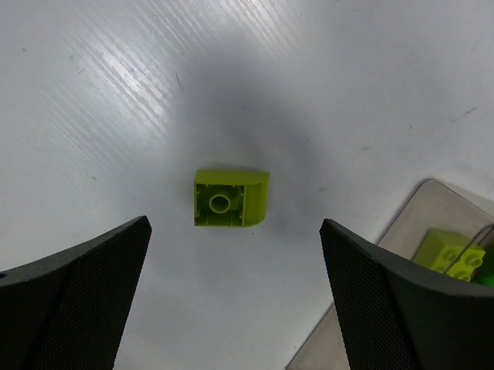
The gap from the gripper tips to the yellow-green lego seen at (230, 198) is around 4.0 centimetres.
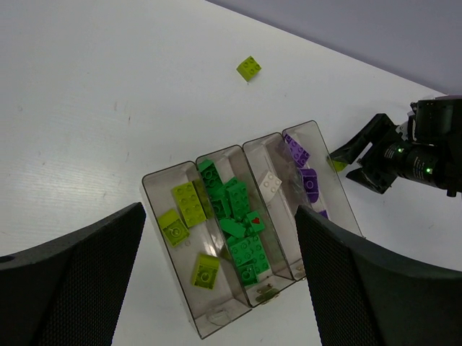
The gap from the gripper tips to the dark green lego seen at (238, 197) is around 29.5 centimetres.
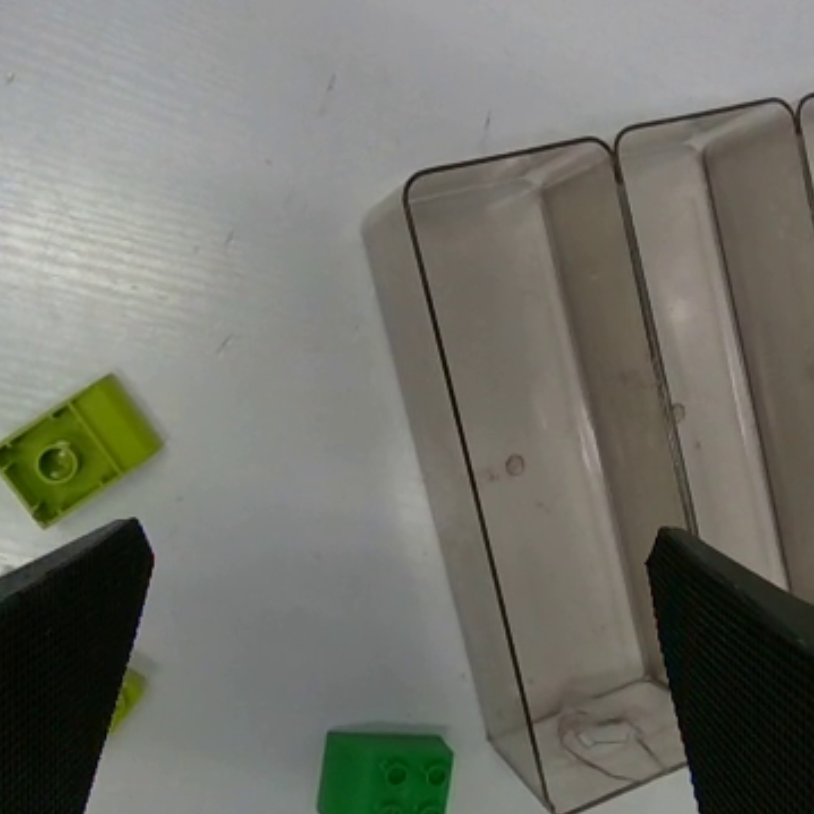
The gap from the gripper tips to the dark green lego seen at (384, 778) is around 21.4 centimetres.
